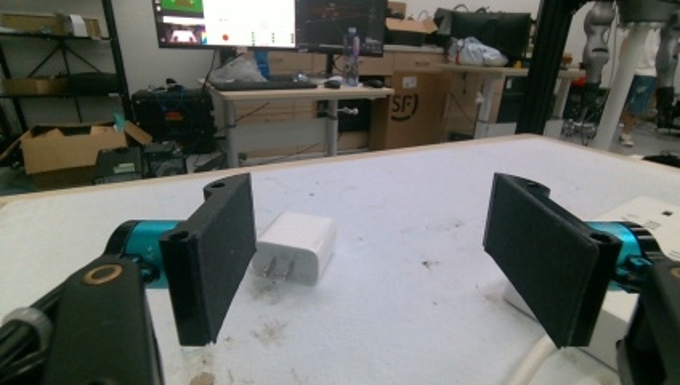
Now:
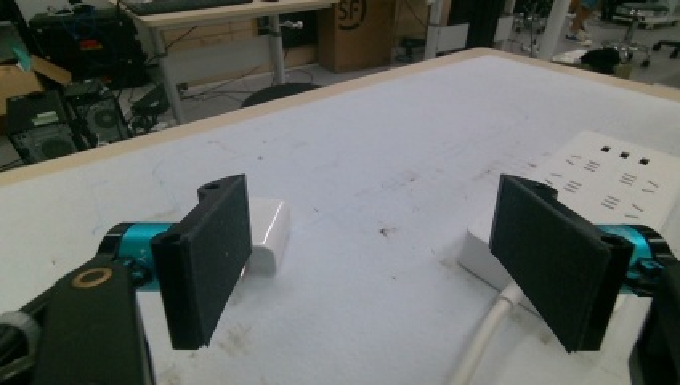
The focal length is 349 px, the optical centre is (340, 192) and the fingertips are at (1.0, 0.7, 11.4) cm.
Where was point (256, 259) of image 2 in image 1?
[300, 264]
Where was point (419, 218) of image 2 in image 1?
[463, 257]
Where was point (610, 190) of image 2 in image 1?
[673, 245]
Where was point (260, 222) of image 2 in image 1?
[304, 234]
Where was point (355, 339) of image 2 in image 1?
[391, 350]
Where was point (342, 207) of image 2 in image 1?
[386, 240]
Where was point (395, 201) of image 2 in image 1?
[439, 241]
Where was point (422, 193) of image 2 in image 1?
[467, 237]
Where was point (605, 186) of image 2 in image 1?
[668, 242]
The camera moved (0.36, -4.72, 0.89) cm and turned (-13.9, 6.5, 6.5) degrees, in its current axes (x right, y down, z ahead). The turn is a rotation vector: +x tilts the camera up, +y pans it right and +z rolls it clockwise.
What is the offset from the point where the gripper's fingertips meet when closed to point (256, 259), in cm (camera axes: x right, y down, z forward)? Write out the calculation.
Same point in image 1: (300, 264)
Lens distortion: small
Corrected for the turn = (300, 264) rotated by (13.9, -6.5, -6.5) degrees = (264, 185)
Disparity in y = 185 − 259 = -74 px
Pixels from centre = 185 − 192 = -7 px
Depth = (focal length × move down − pixels from centre × move ahead) / disparity = (349 × (-4.72) − (-7) × 0.89) / (-74) = (-1647.28 − (-6.23)) / (-74) = -1641.05 / (-74) = 22.2 cm
Right of the camera = (x − centre x) × depth / focal length = (256 − 340) × 22.2 / 349 = -5.3 cm
Down from the camera = (y − centre y) × depth / focal length = (259 − 192) × 22.2 / 349 = 4.3 cm
Offset = (right, down, depth) − fingertips = (-5.3, 4.3, 22.2) − (1.0, 0.7, 11.4) = (-6.3, 3.6, 10.8) cm
If I closed now, would that point be between the fingertips? no
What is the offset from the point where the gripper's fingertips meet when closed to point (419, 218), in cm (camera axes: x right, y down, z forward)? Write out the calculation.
Same point in image 1: (463, 257)
Lens distortion: small
Corrected for the turn = (463, 257) rotated by (13.9, -6.5, -6.5) degrees = (420, 159)
Disparity in y = 159 − 218 = -59 px
Pixels from centre = 159 − 192 = -33 px
Depth = (focal length × move down − pixels from centre × move ahead) / disparity = (349 × (-4.72) − (-33) × 0.89) / (-59) = (-1647.28 − (-29.37)) / (-59) = -1617.91 / (-59) = 27.4 cm
Right of the camera = (x − centre x) × depth / focal length = (419 − 340) × 27.4 / 349 = 6.2 cm
Down from the camera = (y − centre y) × depth / focal length = (218 − 192) × 27.4 / 349 = 2.0 cm
Offset = (right, down, depth) − fingertips = (6.2, 2.0, 27.4) − (1.0, 0.7, 11.4) = (5.2, 1.3, 16.0) cm
If I closed now, would that point be between the fingertips? no
